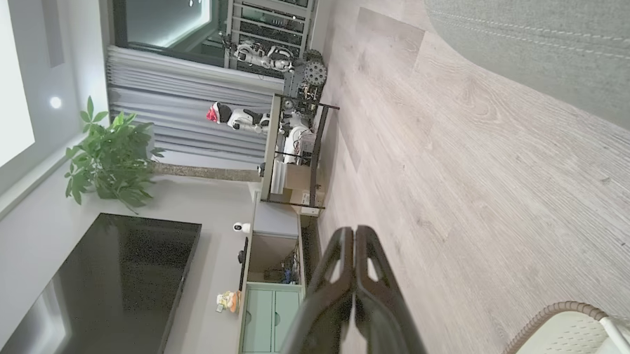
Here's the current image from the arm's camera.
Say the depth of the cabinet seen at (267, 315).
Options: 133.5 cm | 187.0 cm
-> 187.0 cm
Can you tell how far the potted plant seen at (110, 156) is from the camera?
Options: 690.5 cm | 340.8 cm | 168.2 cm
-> 340.8 cm
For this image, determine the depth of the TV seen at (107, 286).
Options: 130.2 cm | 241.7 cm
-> 241.7 cm
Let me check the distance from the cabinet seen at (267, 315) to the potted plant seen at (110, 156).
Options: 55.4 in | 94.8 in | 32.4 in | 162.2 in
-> 94.8 in
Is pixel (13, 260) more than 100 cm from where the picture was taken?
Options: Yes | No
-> Yes
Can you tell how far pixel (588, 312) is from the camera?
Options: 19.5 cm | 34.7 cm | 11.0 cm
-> 34.7 cm
